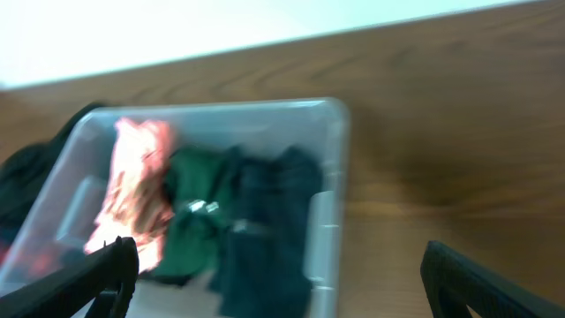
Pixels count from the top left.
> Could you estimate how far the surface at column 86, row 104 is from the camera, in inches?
26 inches
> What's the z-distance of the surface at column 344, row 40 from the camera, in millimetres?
525 millimetres
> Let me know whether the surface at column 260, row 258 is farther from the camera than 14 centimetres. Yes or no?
yes
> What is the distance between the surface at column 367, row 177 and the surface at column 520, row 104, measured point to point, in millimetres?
225 millimetres
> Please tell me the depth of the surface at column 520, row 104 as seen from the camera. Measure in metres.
0.38 metres
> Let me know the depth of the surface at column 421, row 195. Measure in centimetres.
37 centimetres
